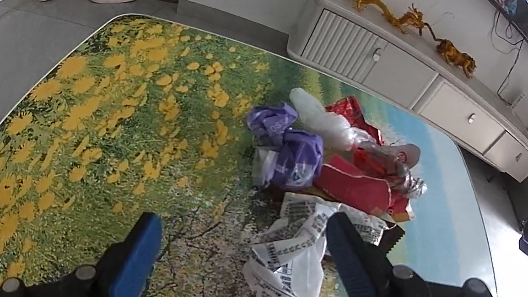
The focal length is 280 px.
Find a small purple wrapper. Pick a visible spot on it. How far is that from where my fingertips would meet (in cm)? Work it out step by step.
Where the fingertips would meet: pixel (243, 213), depth ~ 13.1 cm
Small purple wrapper: pixel (266, 124), depth ~ 22.2 cm
Ahead = object depth - fingertip depth = 22.2 - 13.1 = 9.1 cm
Right of the fingertips ~ 1.8 cm
Down from the fingertips ~ -4.7 cm
Total distance = sqrt(ahead**2 + right**2 + down**2) = sqrt(9.1**2 + 1.8**2 + (-4.7)**2) = 10.4 cm
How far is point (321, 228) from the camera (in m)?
0.145
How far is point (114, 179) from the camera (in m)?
0.192
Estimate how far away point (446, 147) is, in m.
0.367
